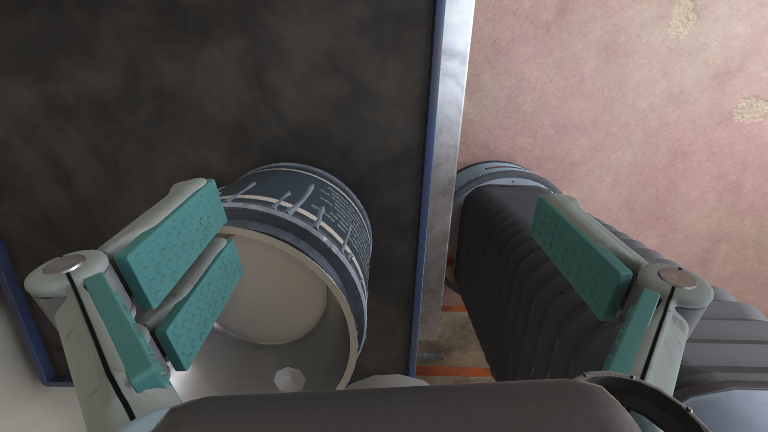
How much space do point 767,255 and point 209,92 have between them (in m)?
2.165

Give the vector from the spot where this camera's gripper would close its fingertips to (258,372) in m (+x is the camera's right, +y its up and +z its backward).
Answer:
(-0.098, -0.121, -0.128)

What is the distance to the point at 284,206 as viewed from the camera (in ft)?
0.715

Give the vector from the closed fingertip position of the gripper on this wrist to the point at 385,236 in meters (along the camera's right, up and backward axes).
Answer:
(0.002, -0.020, -0.222)

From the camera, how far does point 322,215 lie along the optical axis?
238mm

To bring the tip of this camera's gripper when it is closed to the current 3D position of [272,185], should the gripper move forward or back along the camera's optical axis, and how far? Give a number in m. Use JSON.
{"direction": "forward", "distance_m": 0.117}

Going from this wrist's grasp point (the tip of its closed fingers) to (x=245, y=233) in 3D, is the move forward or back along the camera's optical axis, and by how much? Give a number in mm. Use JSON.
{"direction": "forward", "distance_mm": 50}

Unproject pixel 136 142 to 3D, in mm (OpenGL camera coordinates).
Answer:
(-239, 71, -320)

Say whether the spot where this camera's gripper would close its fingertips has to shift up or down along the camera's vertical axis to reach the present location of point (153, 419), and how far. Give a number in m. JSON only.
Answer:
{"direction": "down", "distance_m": 0.025}

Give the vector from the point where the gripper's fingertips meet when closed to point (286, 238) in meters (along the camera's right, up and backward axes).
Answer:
(-0.061, -0.012, -0.076)

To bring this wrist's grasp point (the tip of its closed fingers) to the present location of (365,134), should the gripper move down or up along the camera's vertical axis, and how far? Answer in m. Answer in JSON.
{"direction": "up", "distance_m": 0.080}

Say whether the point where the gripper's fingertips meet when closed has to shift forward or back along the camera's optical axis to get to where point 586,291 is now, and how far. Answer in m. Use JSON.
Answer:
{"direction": "back", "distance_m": 0.032}

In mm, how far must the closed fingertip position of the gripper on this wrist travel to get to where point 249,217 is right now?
112

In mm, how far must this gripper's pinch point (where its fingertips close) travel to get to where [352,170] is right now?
205

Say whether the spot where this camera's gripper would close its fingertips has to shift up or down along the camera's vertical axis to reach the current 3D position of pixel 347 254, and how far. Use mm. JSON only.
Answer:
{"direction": "down", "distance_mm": 24}

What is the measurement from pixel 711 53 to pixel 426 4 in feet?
4.848

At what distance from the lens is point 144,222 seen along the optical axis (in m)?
0.093

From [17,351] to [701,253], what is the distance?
81.99 inches

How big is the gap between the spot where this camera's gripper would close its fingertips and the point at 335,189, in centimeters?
17.9

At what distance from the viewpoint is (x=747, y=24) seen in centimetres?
113.7
